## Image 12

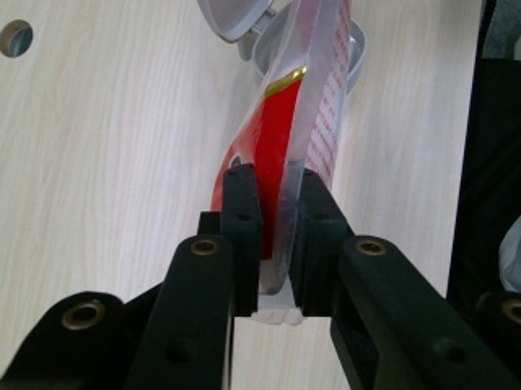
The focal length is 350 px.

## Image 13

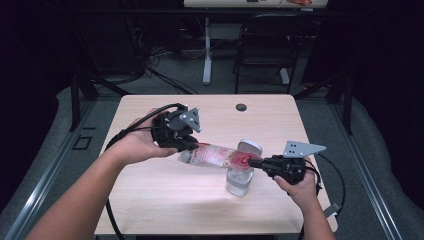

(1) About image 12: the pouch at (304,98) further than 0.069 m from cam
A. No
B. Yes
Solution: B. Yes
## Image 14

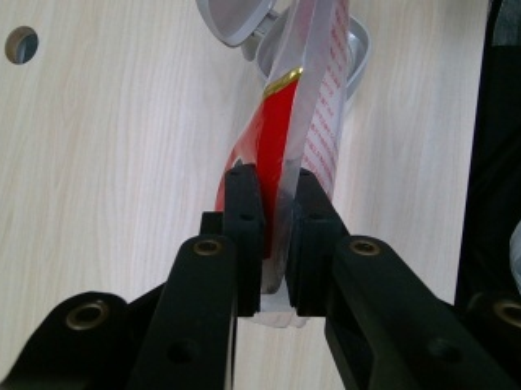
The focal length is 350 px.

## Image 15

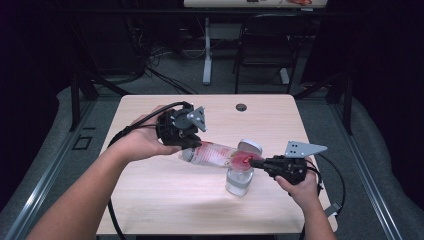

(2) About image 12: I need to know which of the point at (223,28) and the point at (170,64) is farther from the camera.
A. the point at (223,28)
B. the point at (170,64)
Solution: B. the point at (170,64)
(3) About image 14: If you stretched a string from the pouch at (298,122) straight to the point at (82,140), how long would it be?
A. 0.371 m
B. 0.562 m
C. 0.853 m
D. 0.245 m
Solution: A. 0.371 m
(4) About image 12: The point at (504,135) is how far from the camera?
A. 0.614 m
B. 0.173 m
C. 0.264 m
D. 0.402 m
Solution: D. 0.402 m
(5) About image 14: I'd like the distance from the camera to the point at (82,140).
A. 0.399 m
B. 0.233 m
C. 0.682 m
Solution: A. 0.399 m
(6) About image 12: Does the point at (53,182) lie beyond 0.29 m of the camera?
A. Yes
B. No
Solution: A. Yes
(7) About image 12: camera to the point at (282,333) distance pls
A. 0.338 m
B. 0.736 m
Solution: A. 0.338 m
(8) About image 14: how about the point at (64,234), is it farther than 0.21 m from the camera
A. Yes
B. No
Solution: A. Yes
